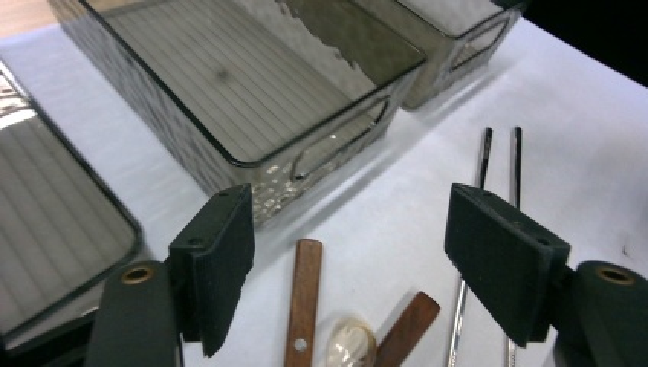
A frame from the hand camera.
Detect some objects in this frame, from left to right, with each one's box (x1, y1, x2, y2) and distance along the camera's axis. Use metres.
- transparent gray plastic bin: [0, 61, 142, 347], 0.189 m
- transparent gray plastic bin: [50, 0, 425, 223], 0.276 m
- clear plastic spoon: [326, 318, 377, 367], 0.187 m
- transparent gray plastic bin: [353, 0, 529, 109], 0.238 m

